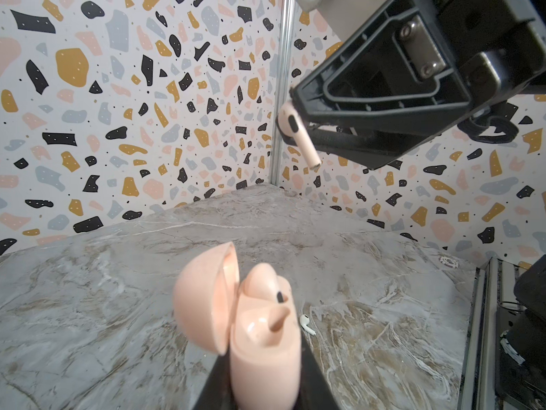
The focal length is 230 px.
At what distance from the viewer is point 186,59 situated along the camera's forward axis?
61.6cm

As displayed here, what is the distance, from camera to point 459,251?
0.66m

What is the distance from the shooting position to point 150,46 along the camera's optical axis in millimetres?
546

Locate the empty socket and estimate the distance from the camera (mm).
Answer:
[275, 322], 69 mm

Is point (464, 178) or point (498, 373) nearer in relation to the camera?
point (498, 373)

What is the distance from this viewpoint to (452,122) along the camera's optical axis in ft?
0.38

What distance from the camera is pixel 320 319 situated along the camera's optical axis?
37.7 cm

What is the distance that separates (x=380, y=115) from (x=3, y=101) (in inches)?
24.42

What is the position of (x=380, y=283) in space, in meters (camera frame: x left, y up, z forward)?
(-0.220, -0.152, 0.474)

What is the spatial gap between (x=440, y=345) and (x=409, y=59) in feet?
1.34

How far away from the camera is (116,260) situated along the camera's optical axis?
0.45 metres

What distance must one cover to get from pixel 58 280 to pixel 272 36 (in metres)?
0.86

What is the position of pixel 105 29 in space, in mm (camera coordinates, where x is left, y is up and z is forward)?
(348, 337, 477)

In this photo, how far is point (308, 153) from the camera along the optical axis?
0.10 metres

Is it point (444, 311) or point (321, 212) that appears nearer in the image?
point (444, 311)

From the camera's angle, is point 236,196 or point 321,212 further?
point 236,196

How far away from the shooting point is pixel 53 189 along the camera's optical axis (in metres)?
0.48

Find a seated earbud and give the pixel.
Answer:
(264, 281)

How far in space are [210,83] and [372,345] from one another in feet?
2.35

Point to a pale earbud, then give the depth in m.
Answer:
(297, 134), 0.105 m
